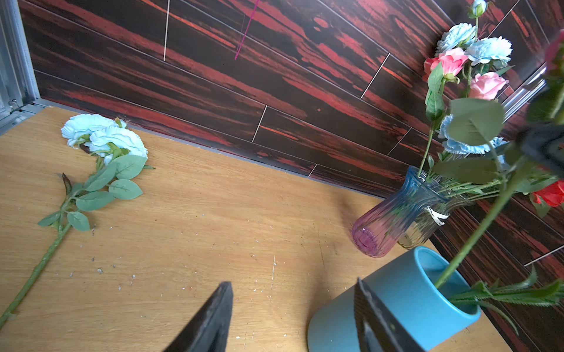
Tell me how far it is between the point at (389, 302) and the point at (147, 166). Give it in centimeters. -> 44.2 centimeters
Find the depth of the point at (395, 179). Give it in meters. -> 0.759 meters
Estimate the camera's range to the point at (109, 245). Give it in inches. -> 10.7 inches
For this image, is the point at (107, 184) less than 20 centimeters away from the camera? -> No
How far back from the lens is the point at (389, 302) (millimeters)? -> 206 millimeters
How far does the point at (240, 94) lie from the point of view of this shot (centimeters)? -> 45.8 centimeters
